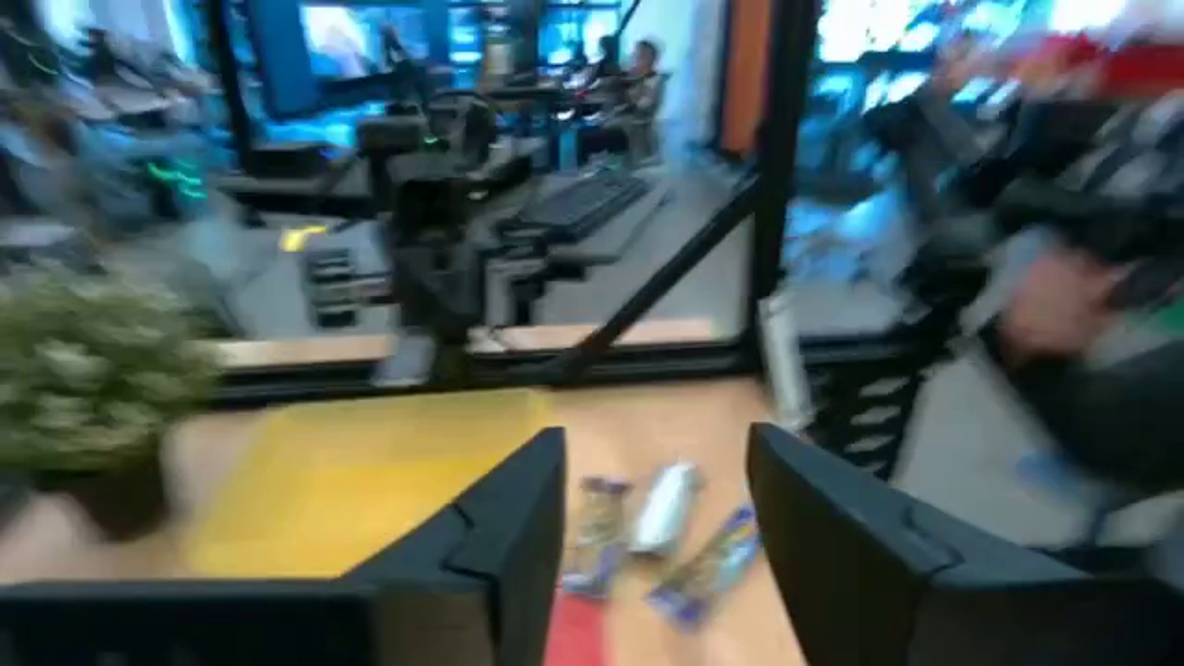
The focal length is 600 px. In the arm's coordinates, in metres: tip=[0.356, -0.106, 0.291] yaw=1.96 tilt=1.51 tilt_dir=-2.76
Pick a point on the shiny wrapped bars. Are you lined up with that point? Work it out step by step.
Shiny wrapped bars: at (652, 539)
Spot straight below the gripper: below the picture
Gap right in the picture ≈ 0.040 m
Gap up in the picture ≈ 0.274 m
Picture right, in the arm's axes = (cos(yaw), sin(yaw)) = (cos(1.96), sin(1.96)) = (-0.379, 0.925)
Picture up, in the arm's axes = (-sin(yaw), cos(yaw)) = (-0.925, -0.379)
Move = gap right × picture right + gap up × picture up = 0.040 × (-0.379, 0.925) + 0.274 × (-0.925, -0.379) = (-0.269, -0.067) m
Target = tip + move = (0.356, -0.106) + (-0.269, -0.067) = (0.087, -0.173) m
Length of the move = √((-0.269)² + (-0.067)²) = 0.277 m
Lined up (within 0.02 m)? 0.277 ≥ 0.02, so no
